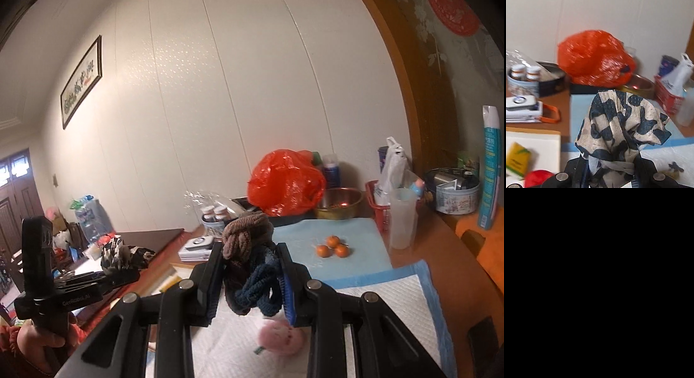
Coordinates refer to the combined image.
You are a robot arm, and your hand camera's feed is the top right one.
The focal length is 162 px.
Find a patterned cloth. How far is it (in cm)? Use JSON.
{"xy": [624, 125], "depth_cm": 9.3}
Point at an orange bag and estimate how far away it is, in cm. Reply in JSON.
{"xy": [595, 58], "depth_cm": 59.5}
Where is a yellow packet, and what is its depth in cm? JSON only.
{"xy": [517, 162], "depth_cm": 28.5}
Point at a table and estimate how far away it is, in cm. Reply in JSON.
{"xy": [564, 99], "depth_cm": 60.1}
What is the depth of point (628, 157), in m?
0.088
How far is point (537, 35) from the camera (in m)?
0.684
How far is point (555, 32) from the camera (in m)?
0.702
